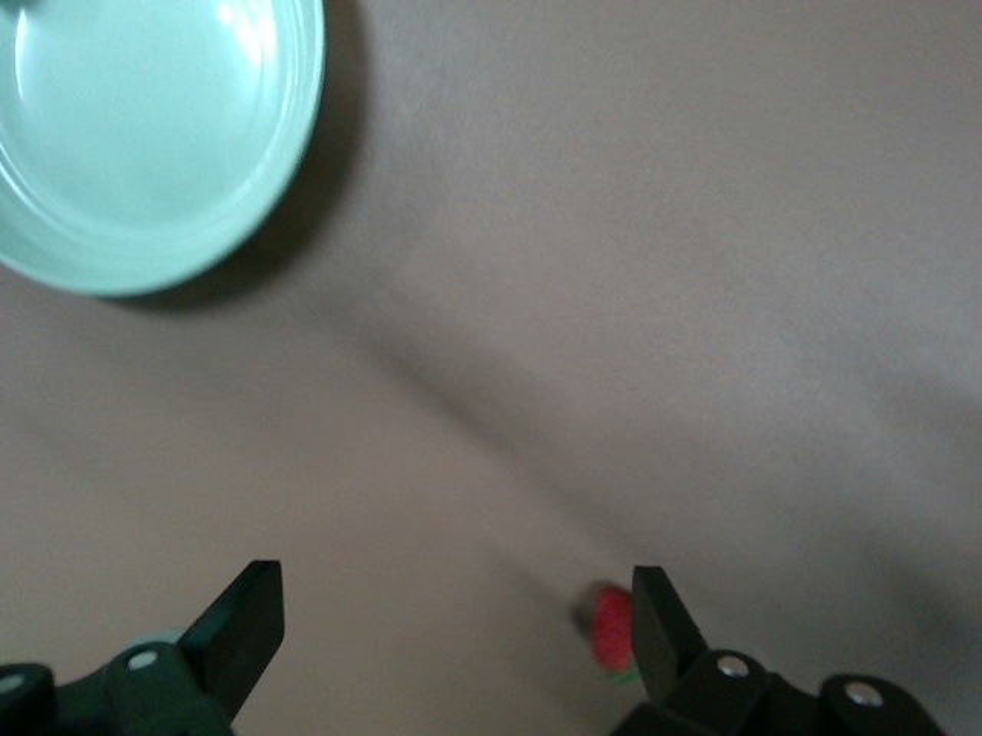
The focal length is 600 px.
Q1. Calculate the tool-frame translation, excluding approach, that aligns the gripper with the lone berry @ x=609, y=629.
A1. Aligning the claw with the lone berry @ x=609, y=629 in the tool frame takes 6.0 cm to the right and 5.6 cm down.

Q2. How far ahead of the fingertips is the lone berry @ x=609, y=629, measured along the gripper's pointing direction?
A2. In the gripper's forward direction, the gap from the tips to the lone berry @ x=609, y=629 measures 8.8 cm.

